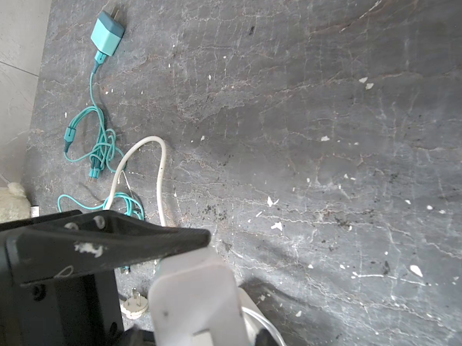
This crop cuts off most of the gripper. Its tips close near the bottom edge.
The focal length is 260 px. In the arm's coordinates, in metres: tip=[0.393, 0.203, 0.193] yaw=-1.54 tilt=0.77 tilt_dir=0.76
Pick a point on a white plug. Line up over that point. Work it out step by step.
White plug: at (197, 312)
Going straight down, the gripper lands at: (306, 264)
Gap right in the image ≈ 0.007 m (measured parallel to the ground, though from here the point appears left of the landing spot)
Gap up in the image ≈ 0.015 m (measured parallel to the ground, though from here the point appears below the landing spot)
Image right, in the arm's axes = (cos(yaw), sin(yaw)) = (cos(-1.54), sin(-1.54)) = (0.031, -1.000)
Image up, in the arm's axes = (-sin(yaw), cos(yaw)) = (1.000, 0.031)
Move = gap right * image right + gap up * image up = 0.007 * (0.031, -1.000) + 0.015 * (1.000, 0.031) = (0.015, -0.007) m
Goal = tip + move = (0.393, 0.203) + (0.015, -0.007) = (0.408, 0.196) m
Length of the move = sqrt(0.015^2 + (-0.007)^2) = 0.017 m
Already lined up (within 0.02 m)? 0.017 < 0.02, so yes
